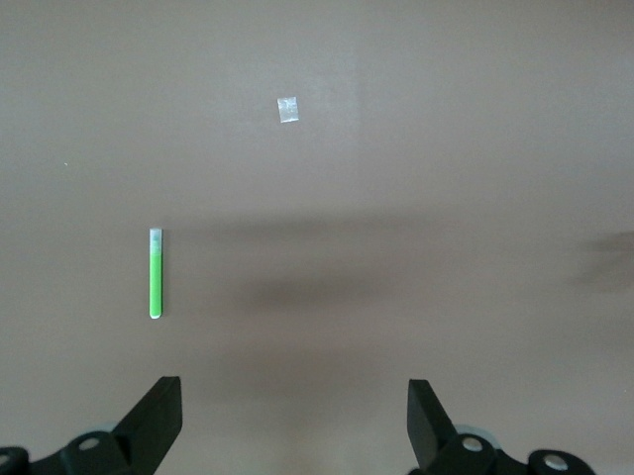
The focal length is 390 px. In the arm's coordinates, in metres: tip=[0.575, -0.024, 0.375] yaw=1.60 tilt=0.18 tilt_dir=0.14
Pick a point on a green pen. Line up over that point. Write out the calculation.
Green pen: pixel (155, 233)
Where the gripper would land: (306, 215)
Offset right in the picture ≈ -0.211 m
Offset up in the picture ≈ -0.018 m
Picture right, in the arm's axes = (cos(yaw), sin(yaw)) = (cos(1.60), sin(1.60)) = (-0.029, 1.000)
Picture up, in the arm's axes = (-sin(yaw), cos(yaw)) = (-1.000, -0.029)
Move = offset right × picture right + offset up × picture up = -0.211 × (-0.029, 1.000) + (-0.018) × (-1.000, -0.029) = (0.024, -0.210) m
Goal = tip + move = (0.575, -0.024) + (0.024, -0.210) = (0.599, -0.234) m
Length of the move = √(0.024² + (-0.210)²) = 0.211 m
Lined up before moving (within 0.02 m)? 0.211 ≥ 0.02, so no
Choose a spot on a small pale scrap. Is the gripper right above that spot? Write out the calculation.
Small pale scrap: pixel (287, 104)
Where the gripper would land: (306, 215)
Offset right in the picture ≈ -0.020 m
Offset up in the picture ≈ 0.148 m
Picture right, in the arm's axes = (cos(yaw), sin(yaw)) = (cos(1.60), sin(1.60)) = (-0.029, 1.000)
Picture up, in the arm's axes = (-sin(yaw), cos(yaw)) = (-1.000, -0.029)
Move = offset right × picture right + offset up × picture up = -0.020 × (-0.029, 1.000) + 0.148 × (-1.000, -0.029) = (-0.147, -0.024) m
Goal = tip + move = (0.575, -0.024) + (-0.147, -0.024) = (0.428, -0.048) m
Length of the move = √((-0.147)² + (-0.024)²) = 0.149 m
Lined up (within 0.02 m)? 0.149 ≥ 0.02, so no
